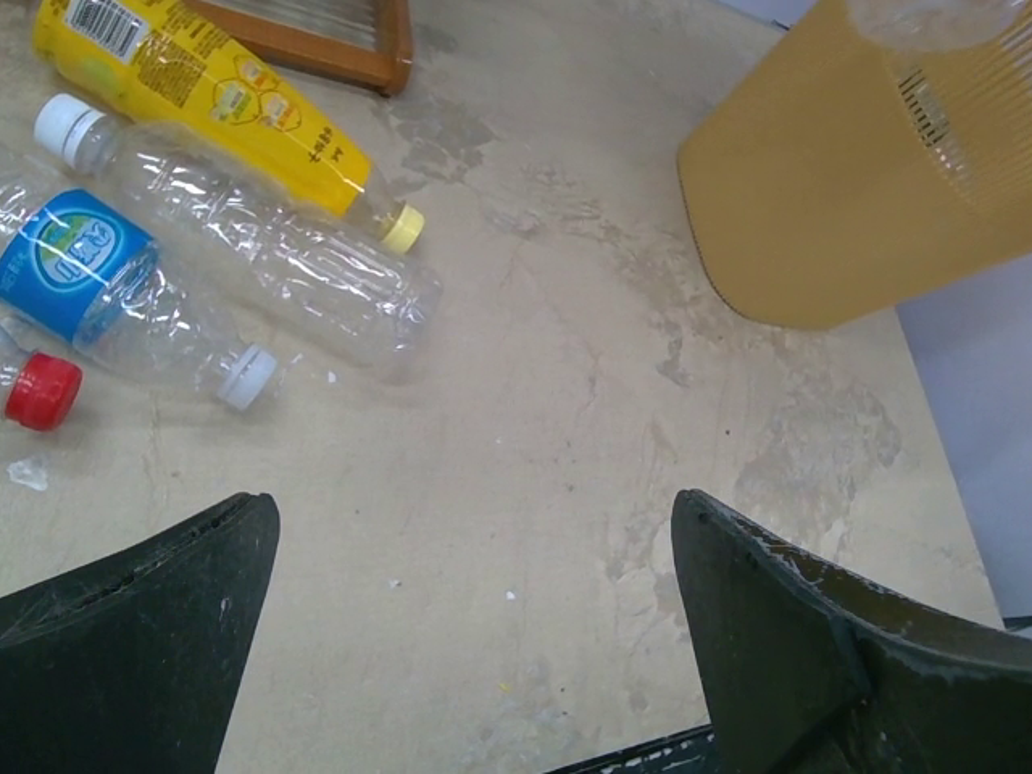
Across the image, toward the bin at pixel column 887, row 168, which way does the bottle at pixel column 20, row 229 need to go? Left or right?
right
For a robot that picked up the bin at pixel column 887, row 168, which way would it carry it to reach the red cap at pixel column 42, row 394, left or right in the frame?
left
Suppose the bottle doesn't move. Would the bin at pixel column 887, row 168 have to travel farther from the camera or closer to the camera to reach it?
closer
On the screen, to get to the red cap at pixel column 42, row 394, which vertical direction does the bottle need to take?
down
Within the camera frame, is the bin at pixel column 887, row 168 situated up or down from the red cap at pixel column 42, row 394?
up
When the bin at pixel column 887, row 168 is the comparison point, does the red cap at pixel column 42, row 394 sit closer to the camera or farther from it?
closer
